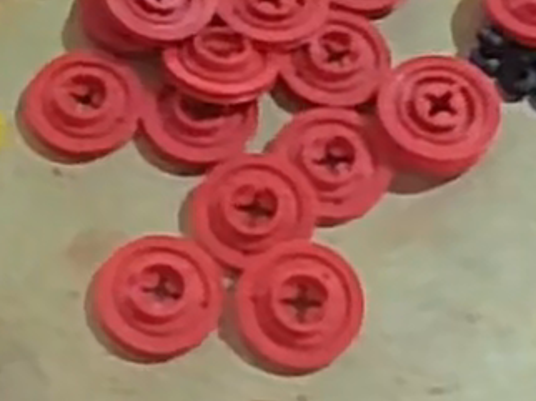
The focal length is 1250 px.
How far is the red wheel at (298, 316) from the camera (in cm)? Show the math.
Endpoints: (295, 242), (295, 376)
True size: about 3.5 cm
Size in the image = 376 - 242 = 134 px
Distance = focal length * true size / size in the image = 1250 * 3.5 / 134 = 32.6 cm
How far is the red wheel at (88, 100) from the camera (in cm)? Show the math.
Endpoints: (17, 106), (141, 106)
True size: about 3.5 cm
Size in the image = 141 - 17 = 124 px
Distance = focal length * true size / size in the image = 1250 * 3.5 / 124 = 35.3 cm
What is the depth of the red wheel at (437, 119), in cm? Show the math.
Endpoints: (373, 117), (502, 117)
True size: about 3.6 cm
Size in the image = 502 - 373 = 129 px
Distance = focal length * true size / size in the image = 1250 * 3.6 / 129 = 34.9 cm
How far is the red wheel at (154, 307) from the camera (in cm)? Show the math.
Endpoints: (85, 299), (223, 299)
True size: about 3.6 cm
Size in the image = 223 - 85 = 138 px
Distance = focal length * true size / size in the image = 1250 * 3.6 / 138 = 32.6 cm
